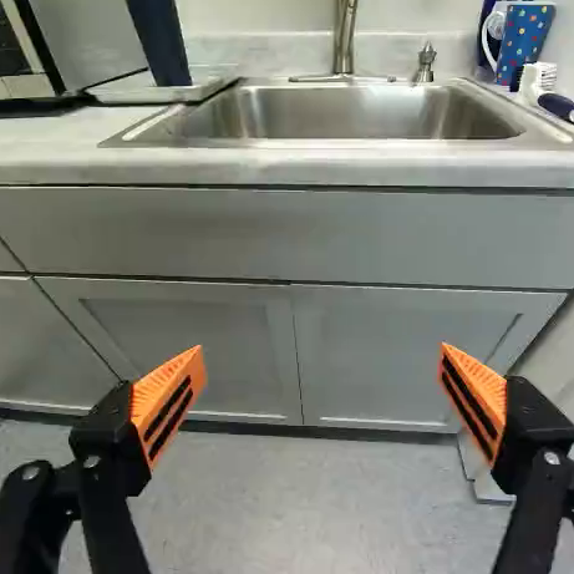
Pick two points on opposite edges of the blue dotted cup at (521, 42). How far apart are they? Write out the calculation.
Actual size ≈ 8.0 cm
Edges: (503, 39), (542, 47)
Apparent size = √((542 - 503)² + (47 - 39)²) = 40 px
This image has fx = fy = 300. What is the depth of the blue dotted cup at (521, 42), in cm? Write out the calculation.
Depth = focal length × actual size / apparent size = 300 × 8.0 / 40 = 60.0 cm
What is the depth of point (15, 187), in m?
0.398
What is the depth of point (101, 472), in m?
0.100
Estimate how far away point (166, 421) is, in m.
0.137
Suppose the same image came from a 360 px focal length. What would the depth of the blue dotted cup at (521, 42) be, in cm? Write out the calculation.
Depth = focal length × actual size / apparent size = 360 × 8.0 / 40 = 72.0 cm
